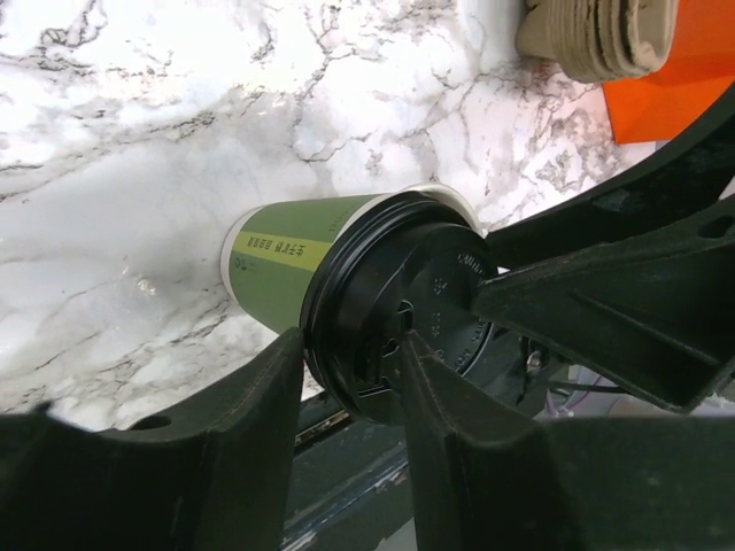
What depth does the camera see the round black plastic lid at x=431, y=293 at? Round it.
about 0.16 meters
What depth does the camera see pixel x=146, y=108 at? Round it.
about 0.20 meters
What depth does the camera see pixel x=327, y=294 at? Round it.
about 0.14 meters
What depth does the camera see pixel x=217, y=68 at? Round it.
about 0.21 meters
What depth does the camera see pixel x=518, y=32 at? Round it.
about 0.36 meters
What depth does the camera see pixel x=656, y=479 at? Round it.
about 0.03 meters
